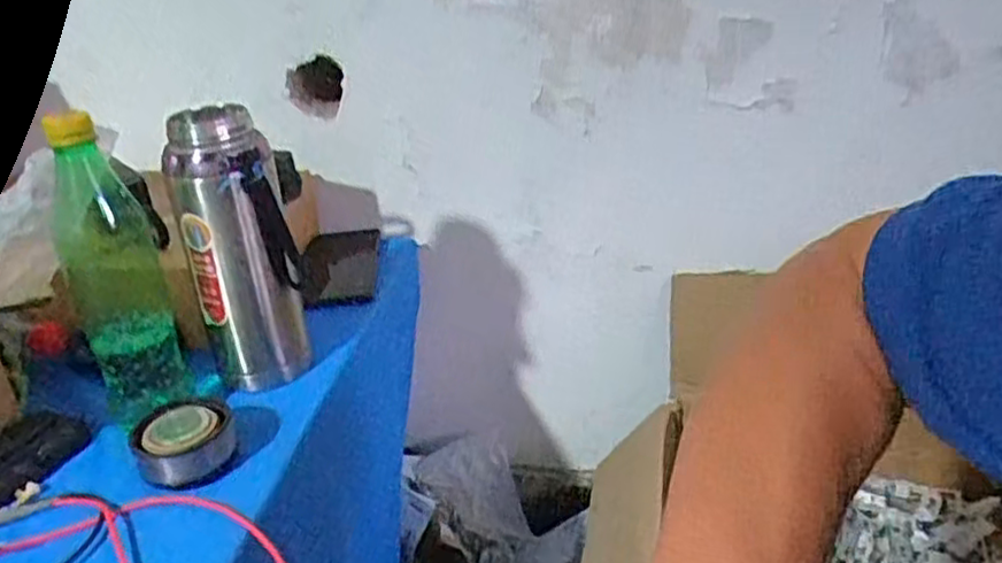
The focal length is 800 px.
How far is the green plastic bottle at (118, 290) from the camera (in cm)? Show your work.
Endpoints: (64, 112), (158, 408)
Real size ≈ 23.0 cm
Size in the image = √((158 - 64)² + (408 - 112)²) = 311 px
Distance = focal length · real size / size in the image = 800 · 23.0 / 311 = 59.2 cm
